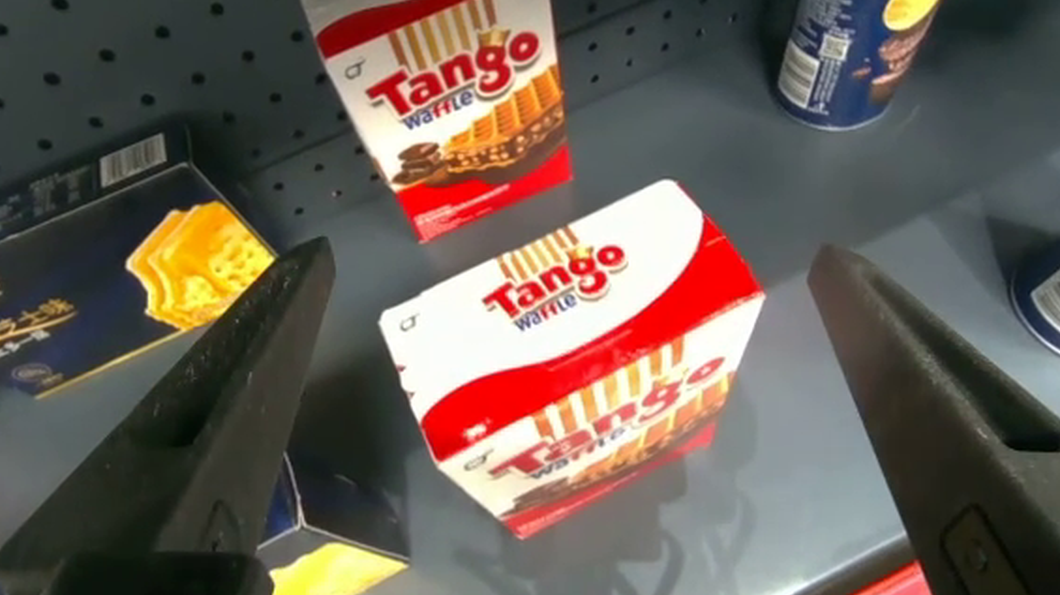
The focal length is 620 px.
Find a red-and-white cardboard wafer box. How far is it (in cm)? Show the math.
Pixel: (567, 351)
Edges: (424, 439), (751, 276)
Size in pixels = √((751 - 424)² + (439 - 276)²) = 365 px
Actual size ≈ 9.6 cm
Distance from the camera = focal length · actual size / size in pixels = 620 · 9.6 / 365 = 16.3 cm
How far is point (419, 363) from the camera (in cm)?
16.5
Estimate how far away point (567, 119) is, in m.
0.389
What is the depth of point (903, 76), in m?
0.370
